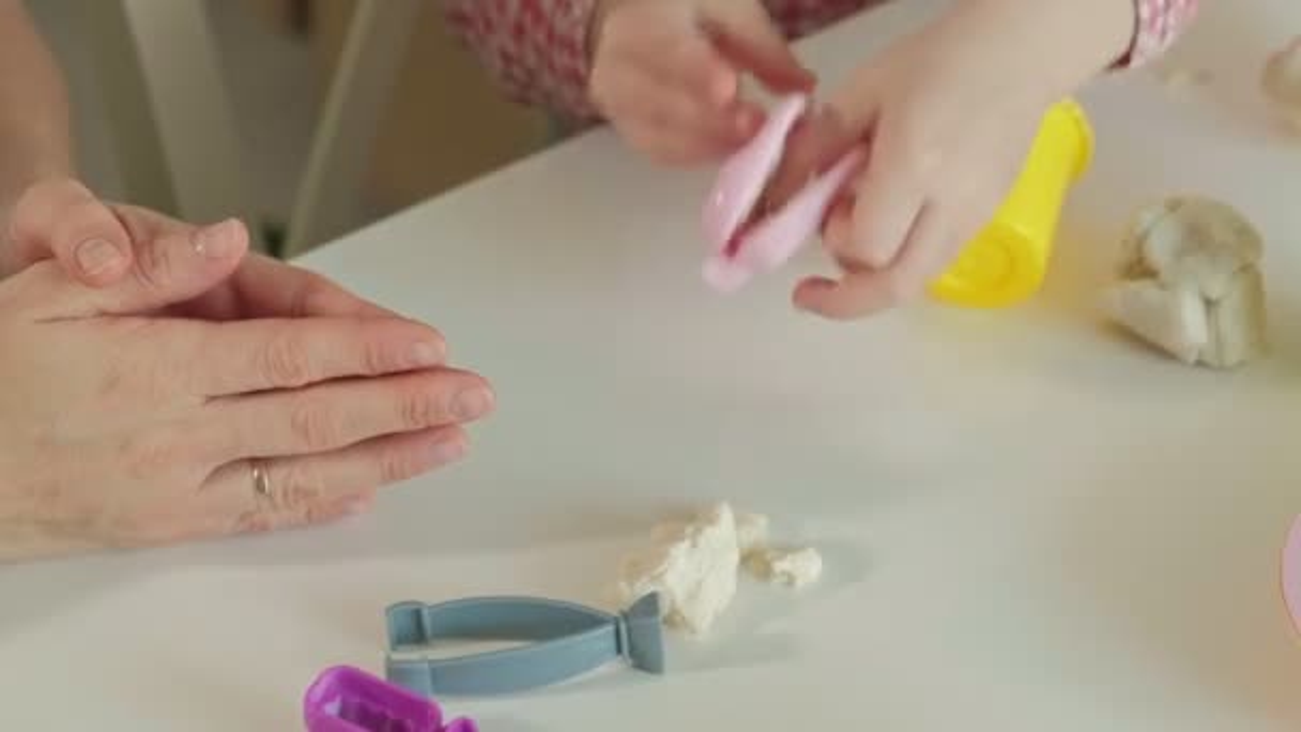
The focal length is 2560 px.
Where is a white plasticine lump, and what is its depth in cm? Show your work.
Position in the image: (711, 566)
Edges: (615, 587), (816, 551)
Span in pixels = sqrt((816 - 615)^2 + (587 - 551)^2) = 204 px
Actual span: about 7.1 cm
Distance = focal length * actual span / span in pixels = 2560 * 7.1 / 204 = 89.1 cm
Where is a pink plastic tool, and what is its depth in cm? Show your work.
Position in the image: (745, 197)
Edges: (717, 287), (807, 97)
Span in pixels = sqrt((807 - 717)^2 + (287 - 97)^2) = 210 px
Actual span: about 7.4 cm
Distance = focal length * actual span / span in pixels = 2560 * 7.4 / 210 = 90.2 cm
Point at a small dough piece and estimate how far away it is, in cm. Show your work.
Position in the image: (1192, 283)
Edges: (1156, 204), (1233, 367)
Span in pixels = sqrt((1233 - 1156)^2 + (367 - 204)^2) = 180 px
Actual span: about 6.9 cm
Distance = focal length * actual span / span in pixels = 2560 * 6.9 / 180 = 98.1 cm
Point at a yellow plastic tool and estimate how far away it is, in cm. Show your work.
Position in the image: (1023, 219)
Edges: (972, 307), (1083, 112)
Span in pixels = sqrt((1083 - 972)^2 + (307 - 112)^2) = 224 px
Actual span: about 8.8 cm
Distance = focal length * actual span / span in pixels = 2560 * 8.8 / 224 = 100.6 cm
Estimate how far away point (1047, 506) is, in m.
0.925
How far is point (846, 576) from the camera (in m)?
0.899
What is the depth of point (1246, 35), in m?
1.157
